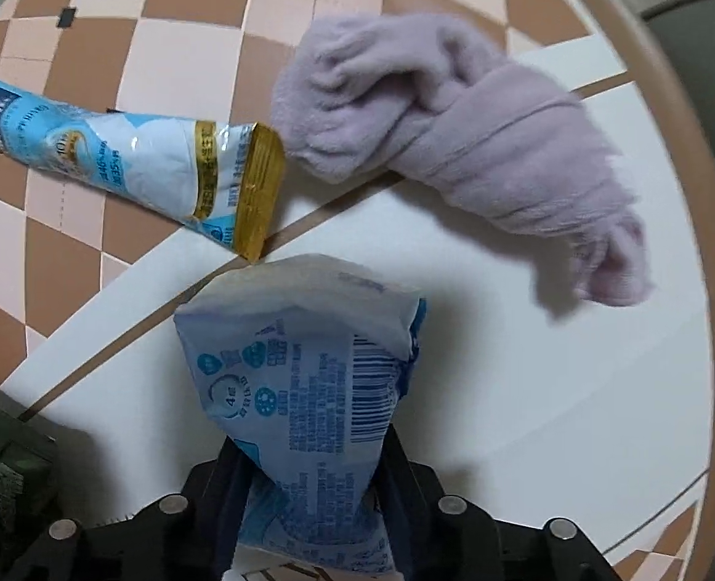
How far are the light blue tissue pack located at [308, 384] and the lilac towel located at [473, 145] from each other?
6.8 cm
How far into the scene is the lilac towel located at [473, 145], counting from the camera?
8.4 cm
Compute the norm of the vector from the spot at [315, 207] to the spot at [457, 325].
5.5 cm
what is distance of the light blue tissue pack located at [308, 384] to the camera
8.0 cm
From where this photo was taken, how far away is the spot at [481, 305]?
11.2 cm
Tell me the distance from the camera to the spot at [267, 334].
8.0 cm
